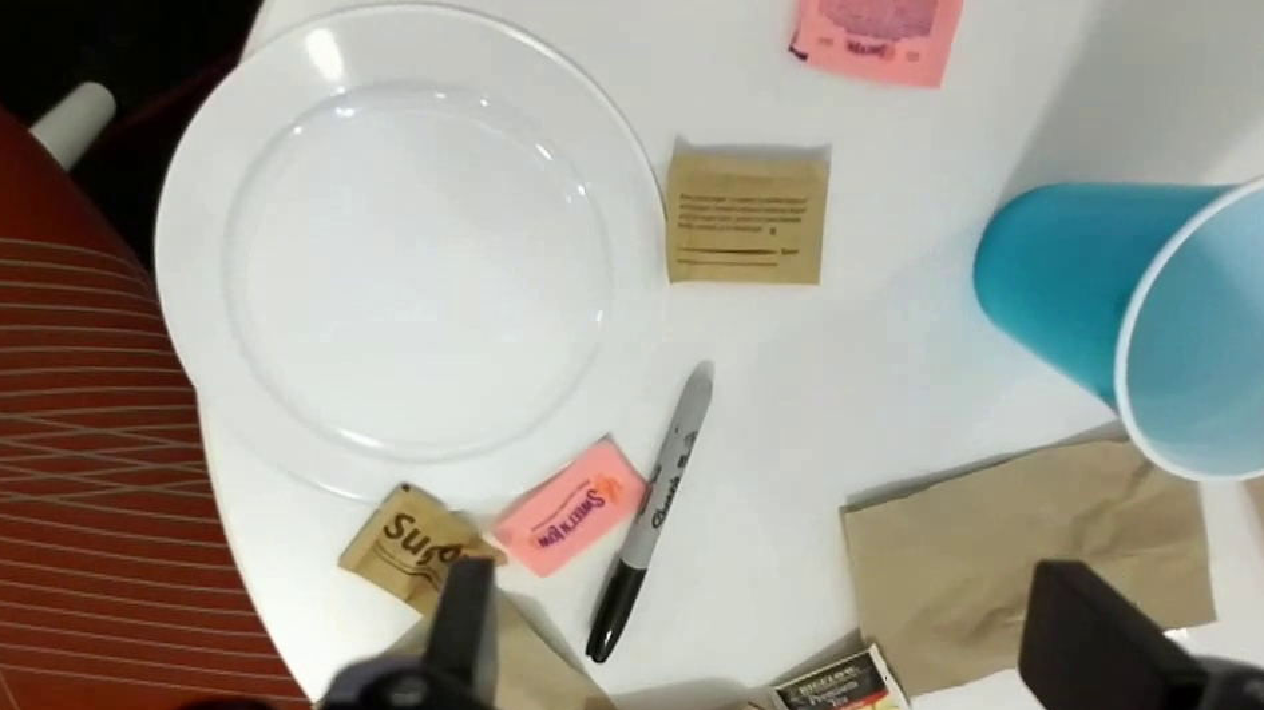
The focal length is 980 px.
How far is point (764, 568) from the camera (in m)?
0.440
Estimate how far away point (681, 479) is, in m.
0.408
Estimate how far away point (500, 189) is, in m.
0.355
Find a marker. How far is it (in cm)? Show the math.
Position in the image: (615, 603)
Edge pixels: (594, 659), (711, 364)
Size in the image = √((711 − 594)² + (659 − 364)²) = 317 px
Physical size ≈ 13.9 cm
Depth = focal length × physical size ÷ size in the image = 980 × 13.9 ÷ 317 = 43.0 cm
